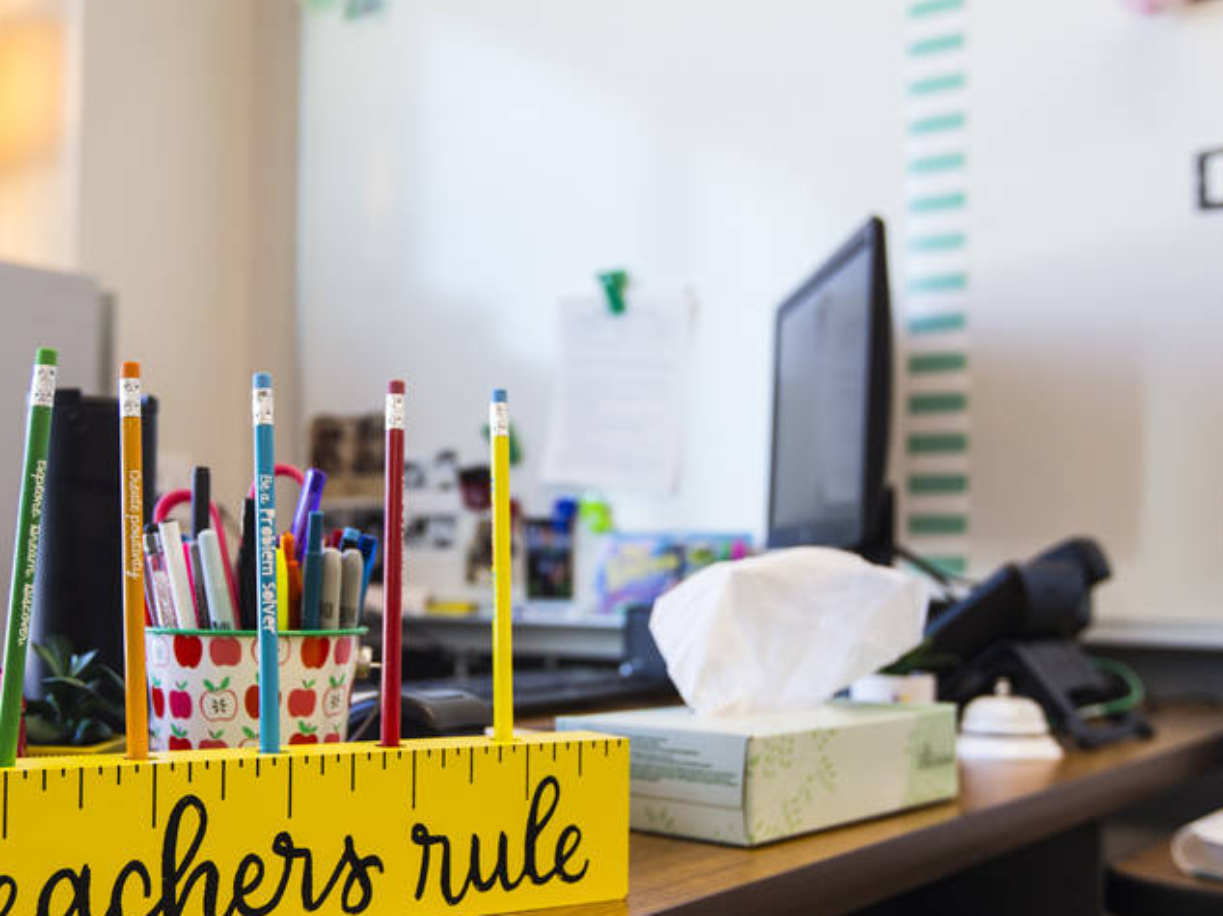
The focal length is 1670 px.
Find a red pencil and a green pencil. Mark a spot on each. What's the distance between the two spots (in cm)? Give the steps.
Red pencil: at (392, 554), depth ≈ 75.1 cm
Green pencil: at (26, 556), depth ≈ 66.4 cm
Offset across the image ≈ 14.3 cm
Depth offset = 75.1 - 66.4 = 8.7 cm
Straight-line distance = √(offset across the image² + depth offset²) = √(14.3² + 8.7²) = 16.7 cm
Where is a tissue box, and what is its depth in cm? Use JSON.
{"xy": [778, 768], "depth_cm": 89.8}
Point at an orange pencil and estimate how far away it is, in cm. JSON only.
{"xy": [130, 552], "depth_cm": 70.6}
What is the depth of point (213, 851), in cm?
67.5
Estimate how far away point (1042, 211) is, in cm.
206.4
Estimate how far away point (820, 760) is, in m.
0.935
